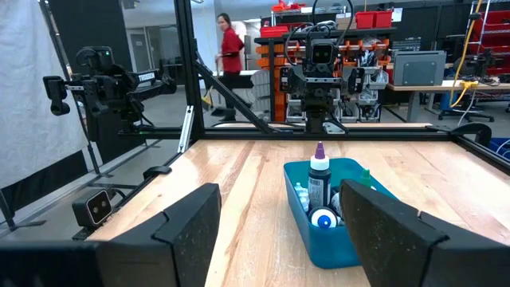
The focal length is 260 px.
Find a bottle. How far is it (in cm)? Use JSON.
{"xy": [319, 172], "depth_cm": 33.6}
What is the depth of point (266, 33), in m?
2.431
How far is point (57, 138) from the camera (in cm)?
218.0
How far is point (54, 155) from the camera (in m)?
2.164
